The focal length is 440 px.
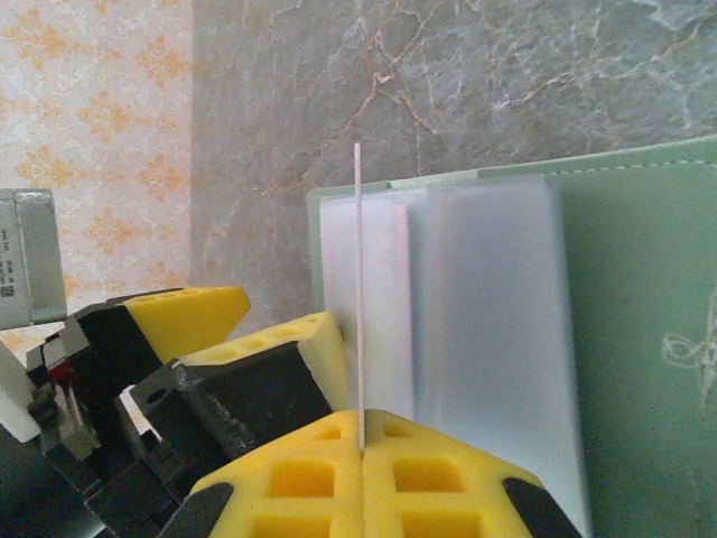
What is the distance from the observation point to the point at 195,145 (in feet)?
1.698

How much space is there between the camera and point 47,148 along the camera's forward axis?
503 millimetres

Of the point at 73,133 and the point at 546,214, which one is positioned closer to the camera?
the point at 546,214

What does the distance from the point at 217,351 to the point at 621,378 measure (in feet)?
0.370

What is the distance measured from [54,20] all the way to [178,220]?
0.831 ft

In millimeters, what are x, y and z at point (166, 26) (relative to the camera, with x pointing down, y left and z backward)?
(-289, 238, -524)

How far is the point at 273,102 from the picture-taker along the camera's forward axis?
0.269 m

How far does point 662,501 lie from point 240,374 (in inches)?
4.09

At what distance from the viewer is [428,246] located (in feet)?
0.386

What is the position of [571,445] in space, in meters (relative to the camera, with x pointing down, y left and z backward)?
(0.037, -0.043, -0.090)

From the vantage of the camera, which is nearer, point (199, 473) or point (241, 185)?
point (199, 473)

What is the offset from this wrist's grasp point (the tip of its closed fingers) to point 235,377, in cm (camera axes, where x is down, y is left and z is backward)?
(-0.3, 3.7, -3.3)

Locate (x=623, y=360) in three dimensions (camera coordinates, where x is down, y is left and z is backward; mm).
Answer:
(19, -53, -88)

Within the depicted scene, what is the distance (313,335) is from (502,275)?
7.1 centimetres

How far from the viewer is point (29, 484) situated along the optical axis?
0.136 m

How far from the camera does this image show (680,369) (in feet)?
0.259

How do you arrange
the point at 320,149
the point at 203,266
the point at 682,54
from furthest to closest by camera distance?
the point at 203,266 > the point at 320,149 > the point at 682,54

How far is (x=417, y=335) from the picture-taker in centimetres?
12.6

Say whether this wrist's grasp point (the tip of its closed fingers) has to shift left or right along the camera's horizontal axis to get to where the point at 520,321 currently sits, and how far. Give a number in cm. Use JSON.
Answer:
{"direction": "right", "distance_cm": 3.4}

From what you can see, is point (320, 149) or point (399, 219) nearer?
point (399, 219)

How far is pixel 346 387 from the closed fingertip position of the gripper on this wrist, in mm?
67

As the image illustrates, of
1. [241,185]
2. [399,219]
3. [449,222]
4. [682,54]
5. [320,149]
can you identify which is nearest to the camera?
[682,54]

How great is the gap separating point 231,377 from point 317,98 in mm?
143

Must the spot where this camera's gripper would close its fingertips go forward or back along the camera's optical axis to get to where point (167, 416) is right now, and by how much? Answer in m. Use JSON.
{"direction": "forward", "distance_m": 0.026}

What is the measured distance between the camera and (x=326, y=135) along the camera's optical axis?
205 millimetres

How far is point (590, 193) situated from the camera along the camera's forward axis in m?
0.093

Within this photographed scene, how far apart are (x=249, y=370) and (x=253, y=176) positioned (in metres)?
0.210
